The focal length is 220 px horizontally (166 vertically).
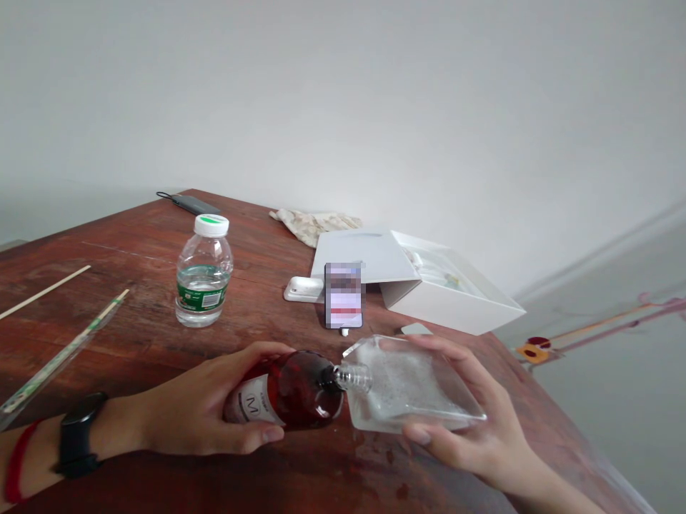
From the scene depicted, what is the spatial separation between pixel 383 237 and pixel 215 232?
0.501 meters

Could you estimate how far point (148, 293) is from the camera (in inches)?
11.71

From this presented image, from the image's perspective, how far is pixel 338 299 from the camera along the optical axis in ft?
1.322

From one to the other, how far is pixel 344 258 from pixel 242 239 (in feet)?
0.920

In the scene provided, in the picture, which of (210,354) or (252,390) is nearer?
(252,390)

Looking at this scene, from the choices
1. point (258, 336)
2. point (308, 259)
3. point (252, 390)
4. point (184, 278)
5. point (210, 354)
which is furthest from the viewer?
point (308, 259)

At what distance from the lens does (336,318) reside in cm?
38.6

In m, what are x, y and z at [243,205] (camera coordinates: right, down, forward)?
(-0.378, -0.264, 0.789)

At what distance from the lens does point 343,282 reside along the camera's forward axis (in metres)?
0.413

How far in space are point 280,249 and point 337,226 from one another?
26.8cm

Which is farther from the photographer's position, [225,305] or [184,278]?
[225,305]

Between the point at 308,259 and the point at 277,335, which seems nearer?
the point at 277,335

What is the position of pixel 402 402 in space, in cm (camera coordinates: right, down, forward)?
(4.2, 14.6, 18.4)

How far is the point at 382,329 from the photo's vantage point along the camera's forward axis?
457 mm

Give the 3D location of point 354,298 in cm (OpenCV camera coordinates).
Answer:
(1.7, 10.1, 42.0)

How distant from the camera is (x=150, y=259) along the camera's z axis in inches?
14.08

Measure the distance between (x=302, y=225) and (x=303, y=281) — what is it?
0.372m

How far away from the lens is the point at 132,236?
0.389 metres

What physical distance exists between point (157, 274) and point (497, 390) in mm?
470

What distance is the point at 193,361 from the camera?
0.806 feet

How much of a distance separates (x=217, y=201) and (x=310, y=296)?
0.626 meters

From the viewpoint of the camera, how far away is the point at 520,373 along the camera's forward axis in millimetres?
520

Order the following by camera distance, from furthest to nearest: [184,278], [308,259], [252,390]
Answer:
[308,259] → [184,278] → [252,390]
